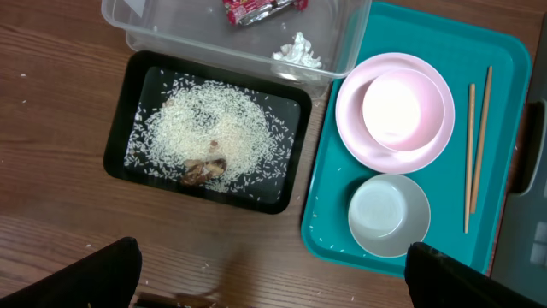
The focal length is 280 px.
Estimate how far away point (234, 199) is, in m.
0.431
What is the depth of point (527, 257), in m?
0.402
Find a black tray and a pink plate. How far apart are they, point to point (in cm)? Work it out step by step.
Black tray: pixel (152, 71), depth ≈ 42.7 cm
Pink plate: pixel (382, 159), depth ≈ 43.2 cm
Offset across the image ≈ 38.2 cm
Depth offset = 43.2 − 42.7 = 0.5 cm
Total distance = √(offset across the image² + depth offset²) = √(38.2² + 0.5²) = 38.2 cm
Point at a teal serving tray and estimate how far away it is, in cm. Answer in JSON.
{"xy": [460, 47], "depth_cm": 45.0}
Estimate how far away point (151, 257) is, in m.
0.426
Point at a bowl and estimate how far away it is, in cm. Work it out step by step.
Location: (390, 212)
Edges: (389, 174), (389, 257)
Size in pixels = 257 − 174 = 83 px
Real size ≈ 12.0 cm
Depth = focal length × real size ÷ size in pixels = 280 × 12.0 ÷ 83 = 40.5 cm
